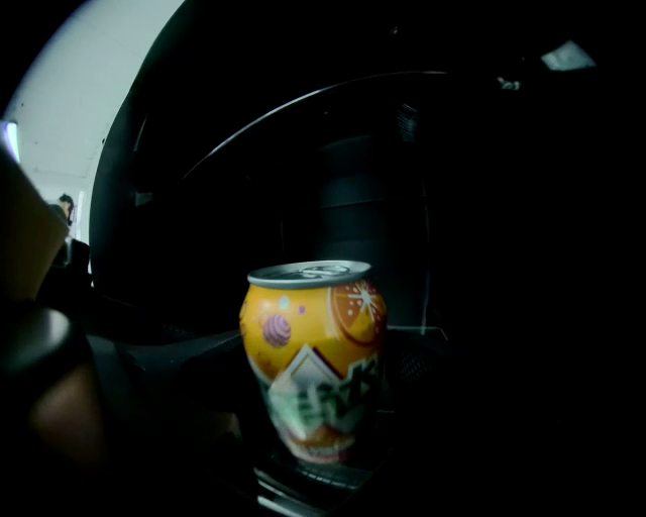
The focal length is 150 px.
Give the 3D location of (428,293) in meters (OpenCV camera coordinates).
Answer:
(0.179, 0.058, 0.226)

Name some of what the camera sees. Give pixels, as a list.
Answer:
- short orange can (313, 369)

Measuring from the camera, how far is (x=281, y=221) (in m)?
0.315

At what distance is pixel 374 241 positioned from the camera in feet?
0.830

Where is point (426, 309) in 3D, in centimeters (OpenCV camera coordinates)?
(18.2, 8.8, 23.2)

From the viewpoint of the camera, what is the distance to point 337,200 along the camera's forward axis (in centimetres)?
26.7

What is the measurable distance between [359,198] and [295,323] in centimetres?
24.6

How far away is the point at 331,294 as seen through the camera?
0.061 m

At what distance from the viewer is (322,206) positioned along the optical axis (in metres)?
0.279

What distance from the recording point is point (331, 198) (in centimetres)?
27.1

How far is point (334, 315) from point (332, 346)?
13mm

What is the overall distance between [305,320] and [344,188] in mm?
256

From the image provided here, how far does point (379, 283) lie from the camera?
259 millimetres

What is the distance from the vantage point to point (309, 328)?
0.189 feet

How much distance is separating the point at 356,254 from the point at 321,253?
0.222 feet
